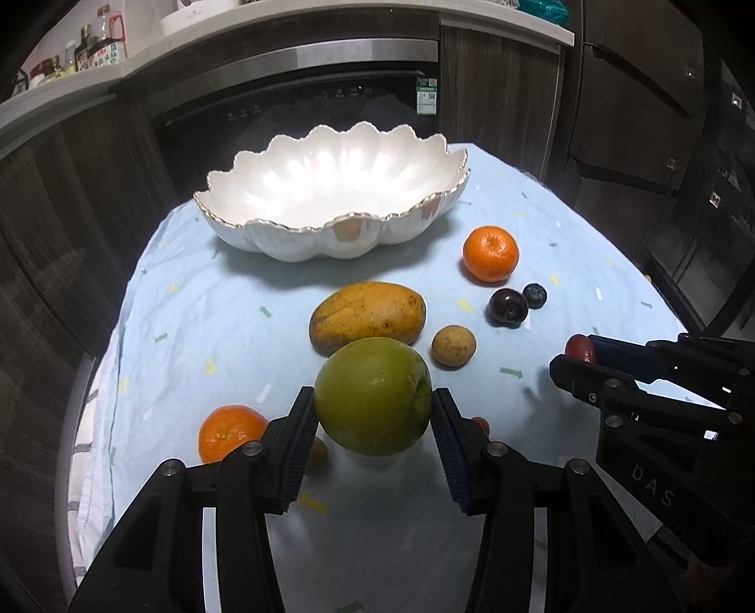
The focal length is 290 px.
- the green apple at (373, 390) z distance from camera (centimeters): 9.5
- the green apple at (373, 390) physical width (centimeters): 4.4
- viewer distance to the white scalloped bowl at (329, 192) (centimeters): 33.2
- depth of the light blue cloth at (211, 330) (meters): 0.205
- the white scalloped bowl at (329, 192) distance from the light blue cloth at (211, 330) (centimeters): 22.2
